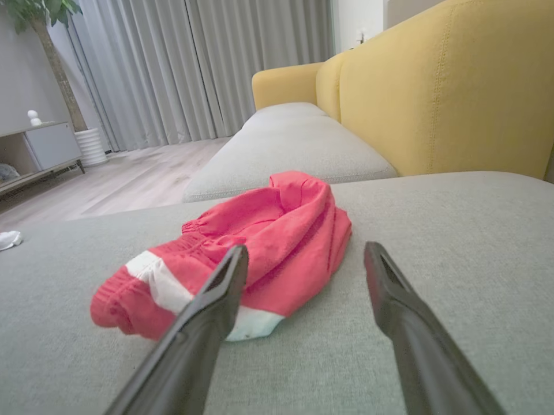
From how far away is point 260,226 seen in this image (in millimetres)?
300

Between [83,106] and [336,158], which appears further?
[83,106]

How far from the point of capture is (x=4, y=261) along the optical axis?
41.5cm

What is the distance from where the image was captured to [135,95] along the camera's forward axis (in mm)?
3816

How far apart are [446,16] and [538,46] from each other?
18.5 cm

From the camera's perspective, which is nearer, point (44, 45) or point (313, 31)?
point (44, 45)

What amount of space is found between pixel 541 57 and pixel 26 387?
2.893 ft

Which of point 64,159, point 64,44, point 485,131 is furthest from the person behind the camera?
point 64,44

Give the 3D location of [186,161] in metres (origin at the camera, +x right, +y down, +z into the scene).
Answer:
(-0.861, -0.432, 2.840)

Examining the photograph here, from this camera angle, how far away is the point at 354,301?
0.230 metres

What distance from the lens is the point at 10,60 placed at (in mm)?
2773

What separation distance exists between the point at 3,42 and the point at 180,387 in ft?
12.855

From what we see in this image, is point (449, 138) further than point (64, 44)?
No

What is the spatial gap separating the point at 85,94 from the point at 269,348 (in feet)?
14.779

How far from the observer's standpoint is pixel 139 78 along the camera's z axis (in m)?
3.744

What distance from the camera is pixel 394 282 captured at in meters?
0.084

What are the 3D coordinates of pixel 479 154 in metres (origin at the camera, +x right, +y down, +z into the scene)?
(0.441, -0.118, 0.589)

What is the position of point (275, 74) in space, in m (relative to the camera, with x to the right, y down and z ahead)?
(-0.007, -1.282, 2.849)

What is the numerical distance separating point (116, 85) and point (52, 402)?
434.2cm

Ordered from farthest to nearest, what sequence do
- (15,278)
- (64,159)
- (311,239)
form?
1. (64,159)
2. (15,278)
3. (311,239)

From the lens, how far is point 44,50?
3.173m

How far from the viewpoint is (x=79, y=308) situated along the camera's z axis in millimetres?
282

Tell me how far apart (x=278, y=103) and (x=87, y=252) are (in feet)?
9.095
